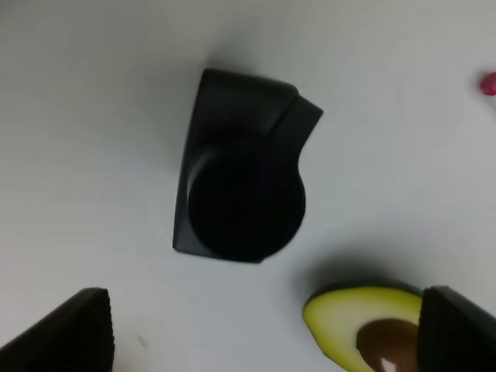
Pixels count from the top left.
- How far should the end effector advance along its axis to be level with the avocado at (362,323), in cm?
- About 13 centimeters, forward only.
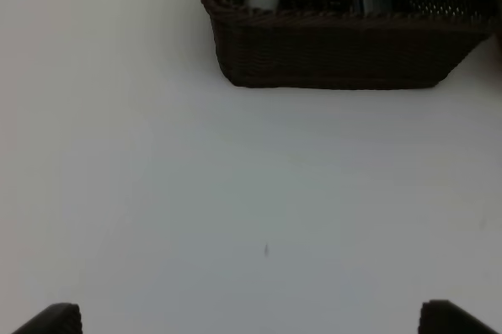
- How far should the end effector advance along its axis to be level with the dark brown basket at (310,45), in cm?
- About 38 centimeters, forward only.
